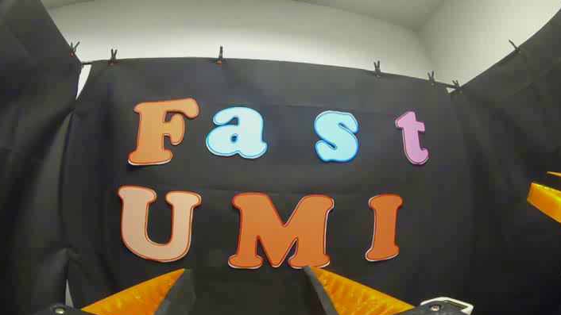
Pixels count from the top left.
Prompt: Compute the depth of point (408, 186) in camera coordinates. Tell me briefly.
Response: Point (408, 186) sits 38.7 in from the camera.

Prompt: Quick one: depth of point (288, 129)? Tell me briefly.
Response: The distance between the lens and point (288, 129) is 39.2 in.

Prompt: Is it the case that point (214, 143) is closer to the camera than point (269, 71)? Write 1 for yes and 0 for no.
Response: 1

Prompt: I'd like the distance from the camera to point (227, 17). Use a full sentence.
Response: In this image, the depth of point (227, 17) is roughly 79.9 in.

